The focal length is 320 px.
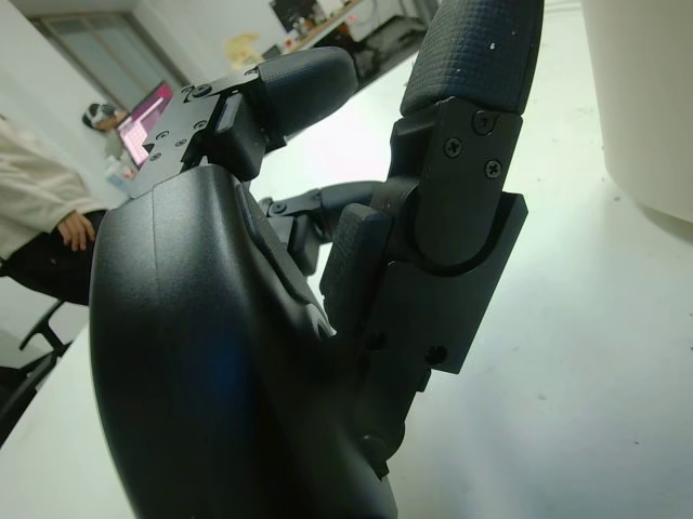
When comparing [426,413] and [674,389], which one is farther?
[426,413]

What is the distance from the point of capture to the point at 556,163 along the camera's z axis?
182mm

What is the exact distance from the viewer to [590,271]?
0.425ft

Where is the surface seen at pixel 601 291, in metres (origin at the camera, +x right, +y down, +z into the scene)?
(0.101, 0.015, 0.122)

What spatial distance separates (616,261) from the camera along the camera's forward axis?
127 mm

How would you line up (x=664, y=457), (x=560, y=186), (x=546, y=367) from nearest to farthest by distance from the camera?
(x=664, y=457) < (x=546, y=367) < (x=560, y=186)

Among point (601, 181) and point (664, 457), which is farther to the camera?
point (601, 181)

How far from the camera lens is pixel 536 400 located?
0.361 feet

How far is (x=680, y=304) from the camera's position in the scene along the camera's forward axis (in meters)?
0.104

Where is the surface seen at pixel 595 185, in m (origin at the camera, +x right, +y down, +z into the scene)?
(0.126, -0.032, 0.157)

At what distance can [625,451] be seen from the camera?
88 millimetres

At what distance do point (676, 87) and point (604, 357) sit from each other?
0.084 meters

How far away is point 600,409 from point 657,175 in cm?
8.0

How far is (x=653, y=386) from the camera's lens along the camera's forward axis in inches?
3.71

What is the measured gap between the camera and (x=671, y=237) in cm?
12.0

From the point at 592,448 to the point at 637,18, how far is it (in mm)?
122

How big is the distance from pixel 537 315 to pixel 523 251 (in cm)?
3.7
